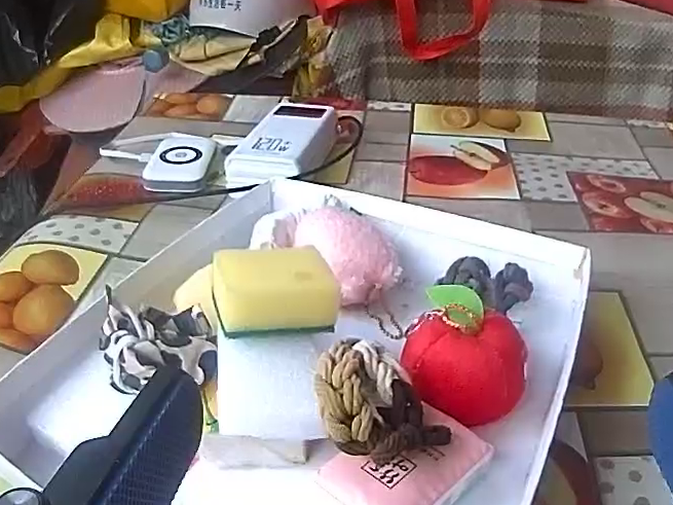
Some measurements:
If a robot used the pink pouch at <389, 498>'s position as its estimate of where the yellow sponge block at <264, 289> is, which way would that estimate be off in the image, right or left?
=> right
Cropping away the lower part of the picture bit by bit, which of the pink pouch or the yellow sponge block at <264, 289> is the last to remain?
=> the yellow sponge block
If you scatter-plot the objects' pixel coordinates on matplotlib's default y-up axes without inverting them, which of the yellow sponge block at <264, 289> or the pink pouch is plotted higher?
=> the pink pouch
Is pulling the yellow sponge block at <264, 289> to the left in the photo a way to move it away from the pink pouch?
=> yes
